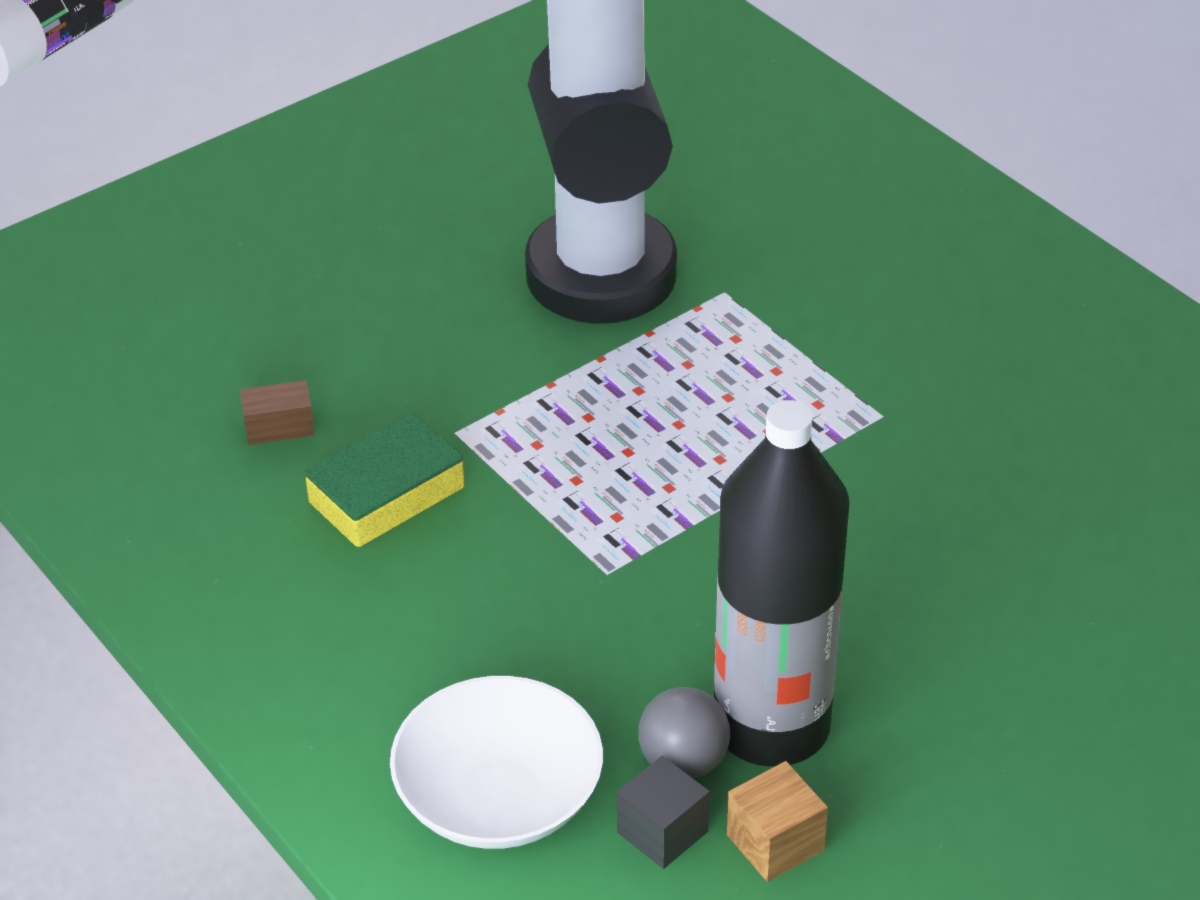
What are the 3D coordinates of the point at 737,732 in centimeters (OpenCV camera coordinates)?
(10.0, 20.6, 175.6)

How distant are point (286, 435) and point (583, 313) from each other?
0.946 ft

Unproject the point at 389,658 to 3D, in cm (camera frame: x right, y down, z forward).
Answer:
(-16.2, 16.0, 184.9)

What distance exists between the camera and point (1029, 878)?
66.63 inches

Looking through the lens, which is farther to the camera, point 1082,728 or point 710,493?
point 710,493

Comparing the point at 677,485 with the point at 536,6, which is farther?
the point at 536,6

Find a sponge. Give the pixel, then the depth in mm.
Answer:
(384,479), 1940 mm

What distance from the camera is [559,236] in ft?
6.979

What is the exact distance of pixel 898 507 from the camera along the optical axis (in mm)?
1961

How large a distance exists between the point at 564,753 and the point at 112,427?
21.16 inches

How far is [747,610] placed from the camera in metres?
1.662

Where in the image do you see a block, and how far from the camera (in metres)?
[277,412], 2.005 metres

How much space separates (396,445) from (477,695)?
0.279 meters

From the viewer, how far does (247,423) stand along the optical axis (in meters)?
2.007

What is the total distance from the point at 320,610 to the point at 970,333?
63.5 centimetres

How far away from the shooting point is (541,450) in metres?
2.014

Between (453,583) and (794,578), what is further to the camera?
(453,583)

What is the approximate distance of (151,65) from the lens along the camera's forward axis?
3.602 m

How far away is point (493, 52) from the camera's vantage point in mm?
2440
